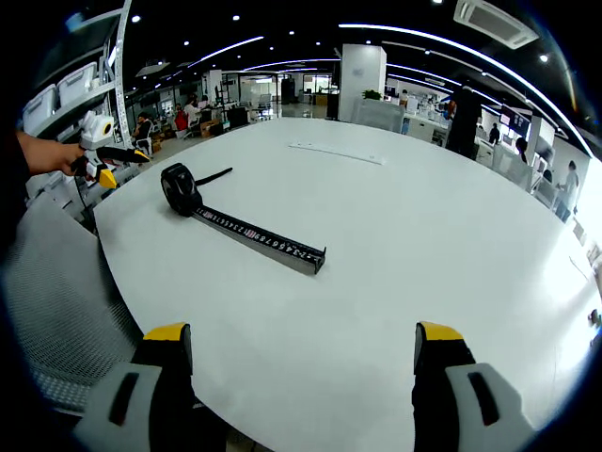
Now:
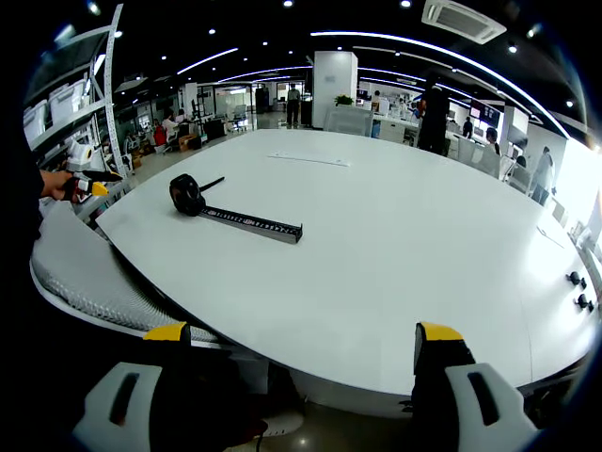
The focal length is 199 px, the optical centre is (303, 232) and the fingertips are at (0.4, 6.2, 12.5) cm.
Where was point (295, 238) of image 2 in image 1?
[315, 267]
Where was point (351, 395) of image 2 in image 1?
out of view
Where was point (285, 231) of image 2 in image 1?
[300, 254]
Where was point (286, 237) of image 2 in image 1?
[301, 265]
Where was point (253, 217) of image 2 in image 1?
[258, 229]
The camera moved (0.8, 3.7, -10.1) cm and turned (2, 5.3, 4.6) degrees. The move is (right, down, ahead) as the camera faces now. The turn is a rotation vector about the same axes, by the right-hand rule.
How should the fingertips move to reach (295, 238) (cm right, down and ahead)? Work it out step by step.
In image 1: (315, 267)
Lens distortion: small
Corrected for the turn = (315, 267) rotated by (-2, -5.3, -4.6) degrees = (300, 274)
Parallax in y = 274 − 238 = 36 px
Pixels from centre = 274 − 232 = 42 px
Depth = (focal length × move down − pixels from centre × move ahead) ÷ parallax = (199 × 3.7 − 42 × (-10.1)) ÷ 36 = (736.3 − (-424.2)) ÷ 36 = 1160.5 ÷ 36 = 32.2 cm
Right of the camera = (x − centre x) × depth ÷ focal length = (295 − 303) × 32.2 ÷ 199 = -1.3 cm
Down from the camera = (y − centre y) × depth ÷ focal length = (238 − 232) × 32.2 ÷ 199 = 1.0 cm
From the fingertips = (right, down, depth) − fingertips = (-1.3, 1.0, 32.2) − (0.4, 6.2, 12.5) = (-1.7, -5.2, 19.7) cm
Between the fingers? no
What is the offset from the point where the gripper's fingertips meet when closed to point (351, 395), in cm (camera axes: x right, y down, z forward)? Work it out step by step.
In image 1: out of view, so can't triangulate
Depth ≈ 15.9 cm
Right of the camera ≈ 5.2 cm
Down from the camera ≈ 17.6 cm
From the fingertips = (right, down, depth) − fingertips = (5.2, 17.6, 15.9) − (0.4, 6.2, 12.5) = (4.8, 11.4, 3.4) cm
Between the fingers? no
